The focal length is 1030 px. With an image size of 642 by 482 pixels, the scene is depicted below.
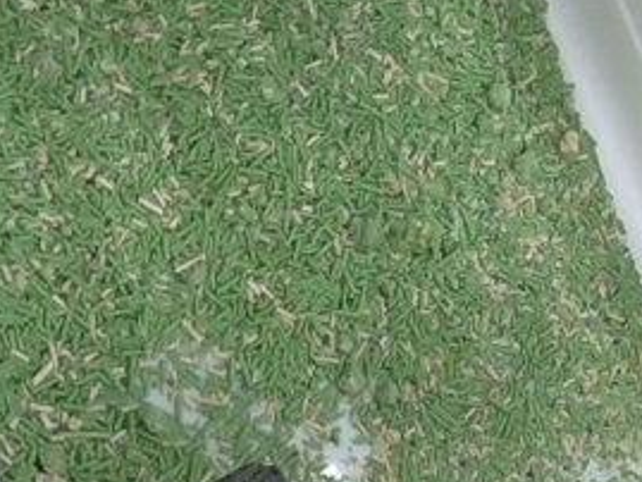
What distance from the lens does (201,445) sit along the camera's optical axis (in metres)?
0.326

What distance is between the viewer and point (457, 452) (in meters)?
0.353

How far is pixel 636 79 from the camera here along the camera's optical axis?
0.421 meters

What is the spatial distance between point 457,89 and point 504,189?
42mm

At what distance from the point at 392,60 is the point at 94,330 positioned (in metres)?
0.144

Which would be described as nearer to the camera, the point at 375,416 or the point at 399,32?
the point at 375,416

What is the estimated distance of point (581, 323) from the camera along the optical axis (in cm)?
38.8

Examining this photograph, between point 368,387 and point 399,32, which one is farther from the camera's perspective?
point 399,32

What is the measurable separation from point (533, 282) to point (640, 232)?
0.061 meters

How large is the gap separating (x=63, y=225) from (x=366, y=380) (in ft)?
0.338

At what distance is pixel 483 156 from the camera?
15.60 inches

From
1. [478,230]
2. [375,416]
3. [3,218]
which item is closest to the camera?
[3,218]

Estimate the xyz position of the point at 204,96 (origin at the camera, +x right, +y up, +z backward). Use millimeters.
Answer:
(-35, 46, -358)

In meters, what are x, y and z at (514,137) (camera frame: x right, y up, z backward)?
(0.076, 0.041, -0.406)

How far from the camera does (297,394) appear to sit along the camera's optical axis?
1.122 ft

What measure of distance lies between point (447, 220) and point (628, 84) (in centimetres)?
10.9

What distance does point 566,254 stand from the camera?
15.62 inches

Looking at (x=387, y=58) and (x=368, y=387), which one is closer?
(x=368, y=387)

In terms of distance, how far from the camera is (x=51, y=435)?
30.9 cm

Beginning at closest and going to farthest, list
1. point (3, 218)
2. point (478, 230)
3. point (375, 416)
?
point (3, 218), point (375, 416), point (478, 230)

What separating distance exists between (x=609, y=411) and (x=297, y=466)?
125mm

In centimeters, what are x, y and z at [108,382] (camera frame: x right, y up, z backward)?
(-6.0, -4.2, -32.2)

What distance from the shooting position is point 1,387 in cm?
30.8
